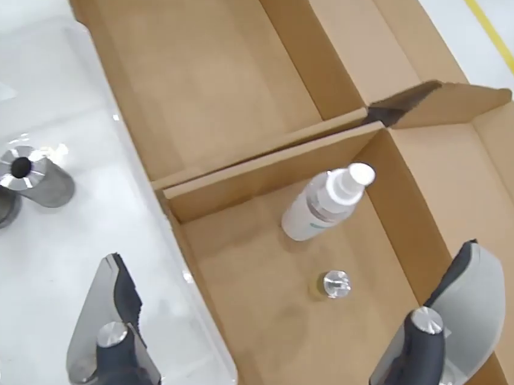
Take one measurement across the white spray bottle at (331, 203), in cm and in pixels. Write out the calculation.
Actual span ~ 3.9 cm
Opposite edges: (307, 184), (348, 217)
Span in pixels = sqrt((348 - 307)**2 + (217 - 184)**2) = 53 px
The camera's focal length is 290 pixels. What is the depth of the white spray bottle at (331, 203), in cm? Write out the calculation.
Depth = focal length * actual span / span in pixels = 290 * 3.9 / 53 = 21.3 cm
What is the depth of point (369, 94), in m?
0.277
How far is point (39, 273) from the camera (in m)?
0.252
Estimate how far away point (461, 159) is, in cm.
32.5
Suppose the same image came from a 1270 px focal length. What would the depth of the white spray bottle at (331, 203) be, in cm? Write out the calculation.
Depth = focal length * actual span / span in pixels = 1270 * 3.9 / 53 = 93.5 cm
